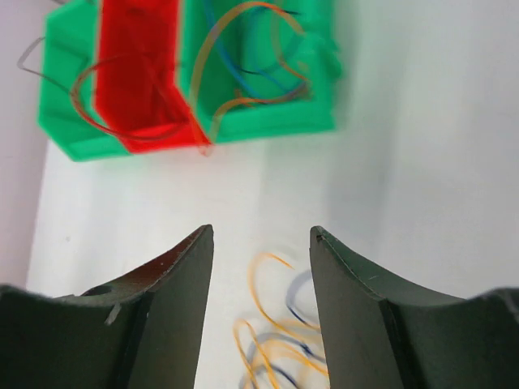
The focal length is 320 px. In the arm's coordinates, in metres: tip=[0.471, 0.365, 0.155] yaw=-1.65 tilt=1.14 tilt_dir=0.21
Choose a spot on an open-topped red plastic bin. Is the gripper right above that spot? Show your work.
Open-topped red plastic bin: at (139, 101)
Going straight down, the gripper lands at: (347, 239)
Gap right in the picture ≈ -0.229 m
Gap up in the picture ≈ 0.166 m
Picture right, in the arm's axes = (cos(yaw), sin(yaw)) = (cos(-1.65), sin(-1.65)) = (-0.079, -0.997)
Picture up, in the arm's axes = (-sin(yaw), cos(yaw)) = (0.997, -0.079)
Move = gap right × picture right + gap up × picture up = -0.229 × (-0.079, -0.997) + 0.166 × (0.997, -0.079) = (0.184, 0.215) m
Target = tip + move = (0.471, 0.365) + (0.184, 0.215) = (0.655, 0.580) m
Distance to move = √(0.184² + 0.215²) = 0.283 m
Lined up (within 0.02 m)? 0.283 ≥ 0.02, so no
